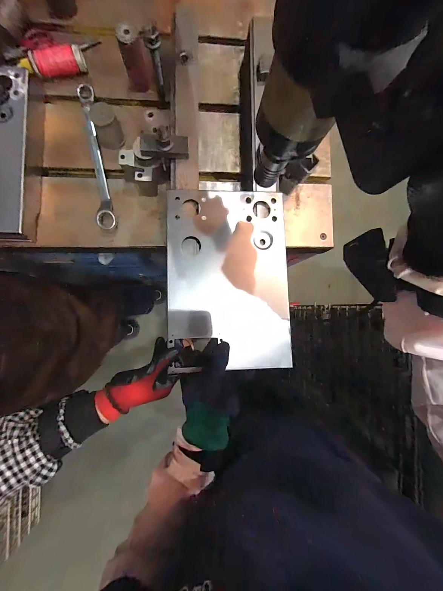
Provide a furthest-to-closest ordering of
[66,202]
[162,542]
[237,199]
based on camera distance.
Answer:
[66,202]
[237,199]
[162,542]

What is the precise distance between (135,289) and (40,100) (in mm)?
433

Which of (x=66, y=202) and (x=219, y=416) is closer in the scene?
(x=219, y=416)

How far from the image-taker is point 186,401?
364 mm

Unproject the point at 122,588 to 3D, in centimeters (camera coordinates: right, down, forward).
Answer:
(-10.9, 32.1, 26.0)

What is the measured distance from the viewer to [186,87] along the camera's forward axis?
430 mm

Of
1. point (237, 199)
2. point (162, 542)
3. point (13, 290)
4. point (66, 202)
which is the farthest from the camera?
point (13, 290)

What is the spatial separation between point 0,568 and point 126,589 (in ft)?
3.457

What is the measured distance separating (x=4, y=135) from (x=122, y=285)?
1.206 feet

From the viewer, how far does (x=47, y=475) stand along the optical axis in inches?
12.27

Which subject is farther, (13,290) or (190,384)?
(13,290)

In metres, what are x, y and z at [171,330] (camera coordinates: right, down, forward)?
(-0.081, 0.055, 0.378)

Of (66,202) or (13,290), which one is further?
(13,290)

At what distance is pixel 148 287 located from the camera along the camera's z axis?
2.268 feet

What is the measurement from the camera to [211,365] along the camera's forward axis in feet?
1.235

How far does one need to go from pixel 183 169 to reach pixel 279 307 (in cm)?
29.3

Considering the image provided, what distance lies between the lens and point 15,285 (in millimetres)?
605

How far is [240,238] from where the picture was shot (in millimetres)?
408

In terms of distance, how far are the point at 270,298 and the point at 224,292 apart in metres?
0.079

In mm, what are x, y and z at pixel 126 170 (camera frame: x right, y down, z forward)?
(-176, -232, 438)

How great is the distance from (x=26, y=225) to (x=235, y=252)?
395 mm

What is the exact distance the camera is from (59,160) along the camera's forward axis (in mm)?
477

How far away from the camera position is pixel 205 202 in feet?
1.346
